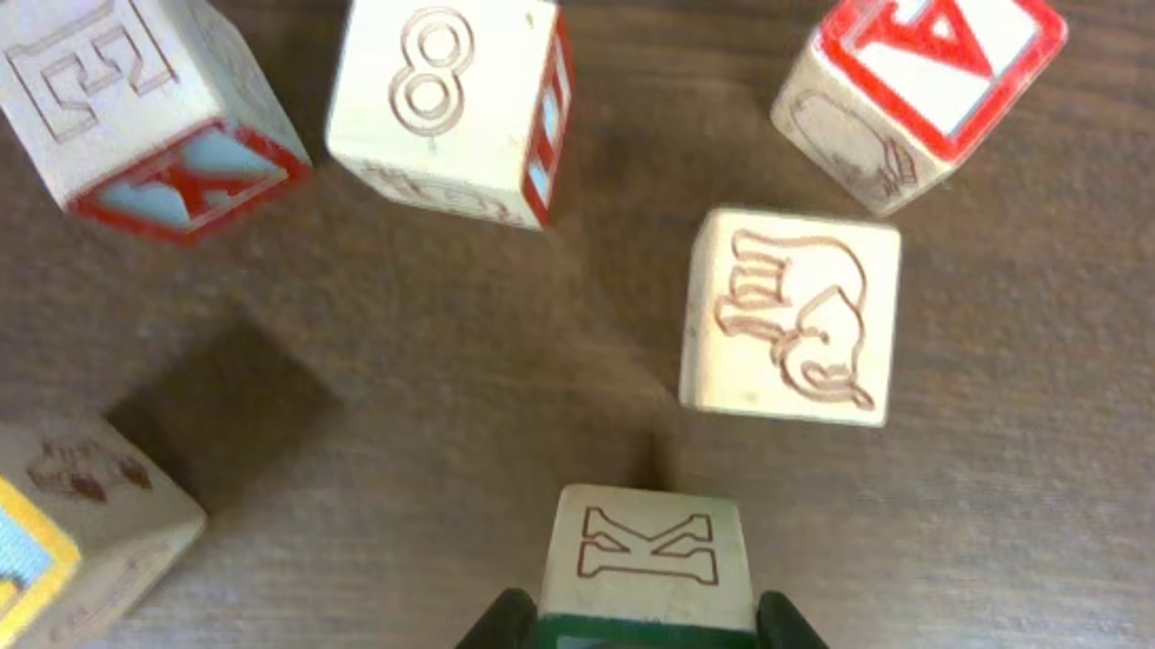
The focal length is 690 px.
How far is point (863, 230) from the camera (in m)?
0.104
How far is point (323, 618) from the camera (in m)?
0.132
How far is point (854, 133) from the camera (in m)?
0.114
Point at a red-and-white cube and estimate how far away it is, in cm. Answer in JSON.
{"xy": [125, 76], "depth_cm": 10.2}
